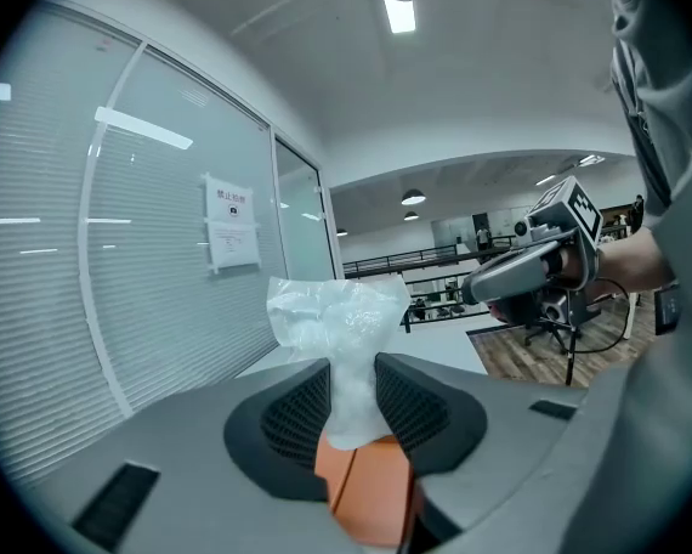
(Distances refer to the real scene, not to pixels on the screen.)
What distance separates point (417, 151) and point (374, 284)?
7.981 feet

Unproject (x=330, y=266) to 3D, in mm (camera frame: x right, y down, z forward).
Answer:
(-182, -122, 2178)

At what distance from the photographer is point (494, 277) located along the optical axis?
0.467ft

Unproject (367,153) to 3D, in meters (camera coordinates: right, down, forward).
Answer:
(0.257, -1.558, 2.012)

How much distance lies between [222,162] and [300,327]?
3.831ft

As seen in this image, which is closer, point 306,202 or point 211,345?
point 211,345

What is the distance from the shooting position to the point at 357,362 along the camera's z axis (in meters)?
0.114

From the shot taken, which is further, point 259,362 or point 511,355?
point 511,355

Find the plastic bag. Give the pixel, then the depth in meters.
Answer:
(339,314), 0.123 meters

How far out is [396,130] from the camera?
1846 millimetres

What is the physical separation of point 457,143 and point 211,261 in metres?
2.643

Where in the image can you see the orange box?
[374, 492]

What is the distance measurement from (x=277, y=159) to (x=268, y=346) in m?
1.449

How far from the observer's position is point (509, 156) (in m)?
1.572

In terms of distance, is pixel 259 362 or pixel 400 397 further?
pixel 259 362

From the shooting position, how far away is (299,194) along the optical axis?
1.683 metres

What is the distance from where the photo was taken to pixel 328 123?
6.826ft

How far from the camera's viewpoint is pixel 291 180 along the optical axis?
5.136 feet

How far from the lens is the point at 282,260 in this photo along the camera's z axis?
126.5 centimetres
